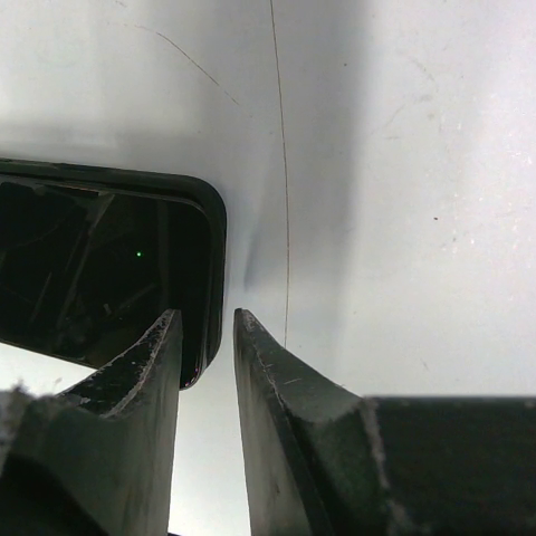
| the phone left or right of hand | Left. |
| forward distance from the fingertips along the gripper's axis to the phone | 31 millimeters. |
